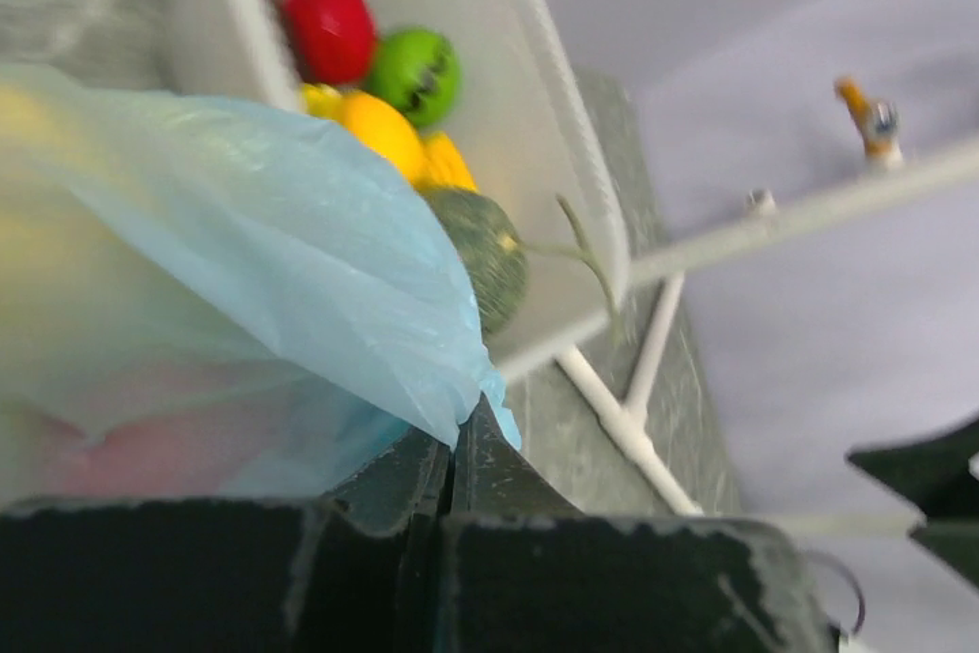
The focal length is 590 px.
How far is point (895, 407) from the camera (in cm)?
77.1
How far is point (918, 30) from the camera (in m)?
0.712
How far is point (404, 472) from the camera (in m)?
0.089
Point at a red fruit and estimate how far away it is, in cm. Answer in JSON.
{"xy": [331, 27], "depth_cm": 41.7}
